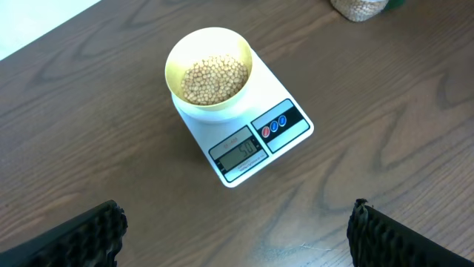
**Question:** Could you tell me how far to the left or right the pale yellow bowl at column 209, row 41 is from the fingers?
A) right 1.6 in
B) left 1.6 in
**Answer:** B

**Question:** How far must I push the gripper forward so the fingertips line up with the pale yellow bowl at column 209, row 41?
A) 8.2 in
B) 11.6 in
**Answer:** B

**Question:** you're the gripper. is the white scale at column 244, row 142 less than 6 in from your fingertips?
A) No
B) Yes
**Answer:** A

